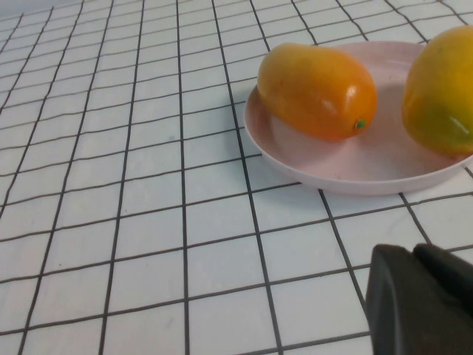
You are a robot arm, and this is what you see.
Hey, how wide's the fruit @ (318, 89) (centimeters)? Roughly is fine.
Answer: 6cm
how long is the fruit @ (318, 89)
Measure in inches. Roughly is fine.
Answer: 4in
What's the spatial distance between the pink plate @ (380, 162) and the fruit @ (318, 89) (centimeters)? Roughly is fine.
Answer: 7cm
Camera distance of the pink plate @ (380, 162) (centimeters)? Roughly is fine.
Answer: 31cm
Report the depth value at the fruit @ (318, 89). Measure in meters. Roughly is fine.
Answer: 0.30m
